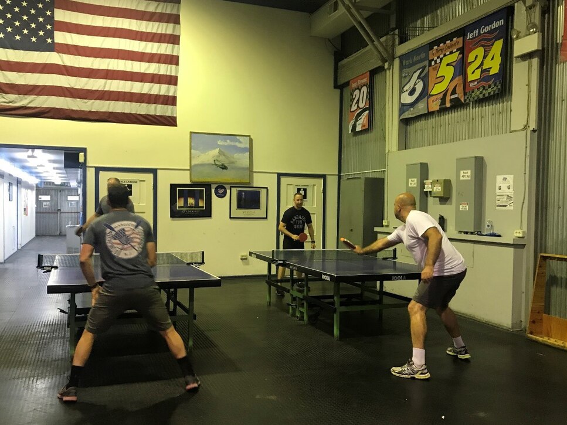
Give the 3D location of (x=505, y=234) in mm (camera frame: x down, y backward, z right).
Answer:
(273, -5872, 2791)

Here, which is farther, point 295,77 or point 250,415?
point 295,77

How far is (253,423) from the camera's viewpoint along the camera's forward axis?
3166mm

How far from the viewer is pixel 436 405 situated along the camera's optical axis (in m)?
3.52

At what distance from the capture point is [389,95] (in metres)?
8.33

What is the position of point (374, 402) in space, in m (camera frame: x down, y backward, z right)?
(1.46, -3.56, 0.70)

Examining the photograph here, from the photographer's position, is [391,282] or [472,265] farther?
[391,282]

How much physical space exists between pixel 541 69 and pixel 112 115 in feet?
22.7

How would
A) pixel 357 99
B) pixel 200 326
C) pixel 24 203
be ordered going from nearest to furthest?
pixel 200 326 → pixel 357 99 → pixel 24 203

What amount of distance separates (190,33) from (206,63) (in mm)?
631

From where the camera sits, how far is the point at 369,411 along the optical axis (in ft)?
11.2

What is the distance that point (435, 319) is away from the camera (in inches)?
244

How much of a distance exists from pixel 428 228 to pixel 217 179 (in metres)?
5.94

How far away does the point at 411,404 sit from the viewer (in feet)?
11.6

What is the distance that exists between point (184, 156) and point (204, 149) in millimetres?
434

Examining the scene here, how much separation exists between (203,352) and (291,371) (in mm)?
1011

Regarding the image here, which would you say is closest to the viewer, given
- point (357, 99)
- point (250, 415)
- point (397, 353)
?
point (250, 415)

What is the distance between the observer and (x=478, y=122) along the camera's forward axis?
21.7 ft

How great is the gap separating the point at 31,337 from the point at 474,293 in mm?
5481

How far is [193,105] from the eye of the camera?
9.10 metres

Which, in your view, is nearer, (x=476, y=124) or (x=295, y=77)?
(x=476, y=124)

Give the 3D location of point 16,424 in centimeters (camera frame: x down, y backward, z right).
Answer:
(142, -305, -179)

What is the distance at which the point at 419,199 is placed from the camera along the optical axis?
7.25m
